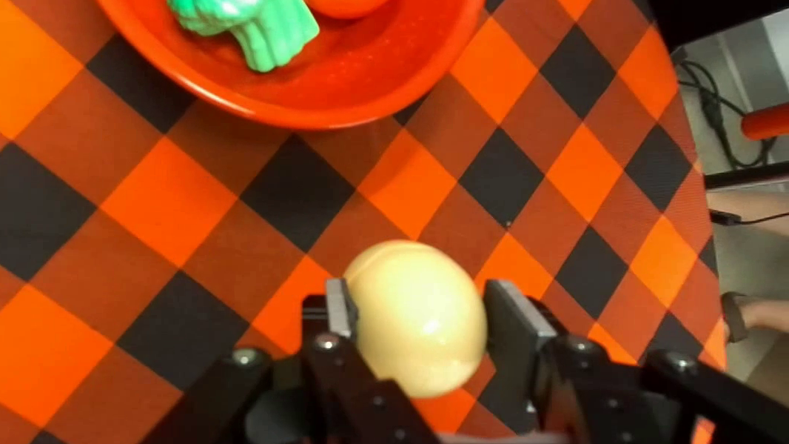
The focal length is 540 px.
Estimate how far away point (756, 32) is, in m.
1.39
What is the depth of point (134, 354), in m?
0.22
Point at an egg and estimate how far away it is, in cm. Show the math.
Pixel: (419, 327)
Edge pixels: (403, 240), (434, 397)
Size in the image = sqrt((434 - 403)**2 + (397 - 240)**2) = 160 px
Real size ~ 4.7 cm
Depth = focal length * real size / size in the image = 540 * 4.7 / 160 = 15.9 cm
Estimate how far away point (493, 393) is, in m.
0.28
